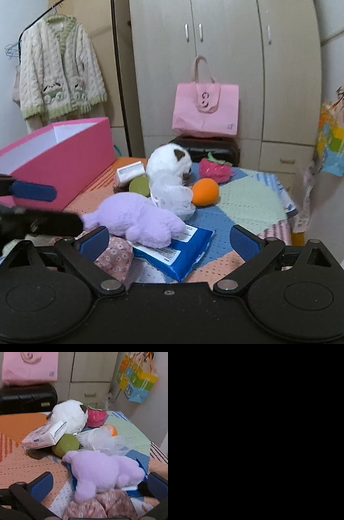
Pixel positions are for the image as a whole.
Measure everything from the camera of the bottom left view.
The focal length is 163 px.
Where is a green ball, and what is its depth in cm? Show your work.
Location: (65, 445)
Endpoints: (57, 456), (76, 436)
Apparent span = √((76 − 57)² + (456 − 436)²) = 28 px
True span ≈ 4.6 cm
Depth = focal length × true span / apparent span = 163 × 4.6 / 28 = 26.8 cm
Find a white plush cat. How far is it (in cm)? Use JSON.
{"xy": [71, 415], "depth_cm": 29.4}
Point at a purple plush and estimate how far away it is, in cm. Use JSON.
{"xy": [103, 470], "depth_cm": 20.0}
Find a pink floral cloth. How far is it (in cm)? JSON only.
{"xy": [101, 506], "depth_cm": 18.6}
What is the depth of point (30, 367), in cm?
76.9
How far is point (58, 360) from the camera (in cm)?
95.4
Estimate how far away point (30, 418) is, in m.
0.367
